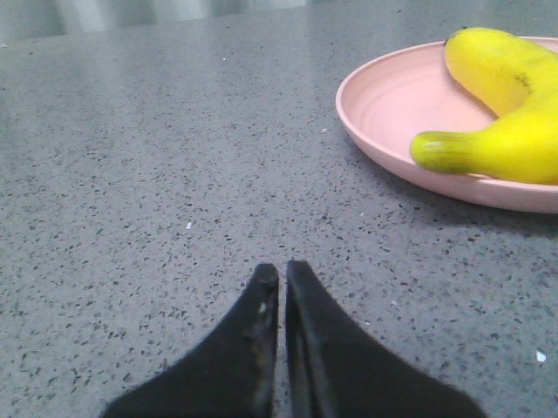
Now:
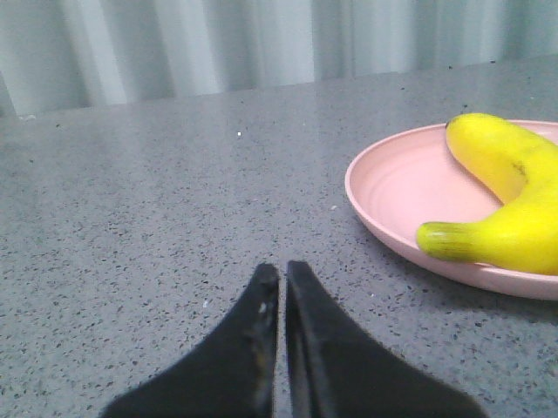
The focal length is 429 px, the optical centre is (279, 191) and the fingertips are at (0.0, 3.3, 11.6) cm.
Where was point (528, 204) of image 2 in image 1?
[530, 113]
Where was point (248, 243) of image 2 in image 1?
[234, 166]
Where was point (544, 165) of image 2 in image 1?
[549, 75]
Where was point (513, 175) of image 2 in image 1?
[515, 88]
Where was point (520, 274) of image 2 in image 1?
[518, 185]
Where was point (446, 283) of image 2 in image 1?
[440, 200]
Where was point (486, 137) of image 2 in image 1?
[488, 50]
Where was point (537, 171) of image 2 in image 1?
[541, 81]
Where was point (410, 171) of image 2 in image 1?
[404, 92]
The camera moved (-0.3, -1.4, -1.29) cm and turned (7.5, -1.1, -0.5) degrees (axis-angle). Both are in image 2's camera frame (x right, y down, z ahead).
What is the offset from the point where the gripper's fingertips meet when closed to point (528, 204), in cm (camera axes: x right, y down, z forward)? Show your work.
Same point in image 1: (530, 113)
Lens distortion: small
With the camera's turn undone = (530, 113) rotated by (-7.5, 1.1, 0.5) degrees = (538, 172)
Parallax in y = 172 - 204 = -32 px
Pixels from centre = 172 - 191 = -19 px
Depth = (focal length * move down - pixels from centre * move ahead) / parallax = (429 * (-1.4) - (-19) * (-1.29)) / (-32) = (-600.6 - 24.51) / (-32) = -625.11 / (-32) = 19.5 cm
Right of the camera ≈ 11.1 cm
Down from the camera ≈ 0.6 cm
Offset = (right, down, depth) - fingertips = (11.1, 0.6, 19.5) - (0.0, 3.3, 11.6) = (11.1, -2.7, 7.9) cm
Between the fingers? no
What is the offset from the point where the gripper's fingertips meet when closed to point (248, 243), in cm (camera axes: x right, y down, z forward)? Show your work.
Same point in image 1: (234, 166)
Lens distortion: small
With the camera's turn undone = (234, 166) rotated by (-7.5, 1.1, 0.5) degrees = (242, 222)
Parallax in y = 222 - 243 = -21 px
Pixels from centre = 222 - 191 = 31 px
Depth = (focal length * move down - pixels from centre * move ahead) / parallax = (429 * (-1.4) - 31 * (-1.29)) / (-21) = (-600.6 - (-39.99)) / (-21) = -560.61 / (-21) = 26.7 cm
Right of the camera = (x - centre x) * depth / focal length = (248 - 279) * 26.7 / 429 = -1.9 cm
Down from the camera = (y - centre y) * depth / focal length = (243 - 191) * 26.7 / 429 = 3.2 cm
Offset = (right, down, depth) - fingertips = (-1.9, 3.2, 26.7) - (0.0, 3.3, 11.6) = (-1.9, -0.1, 15.1) cm
Between the fingers? no
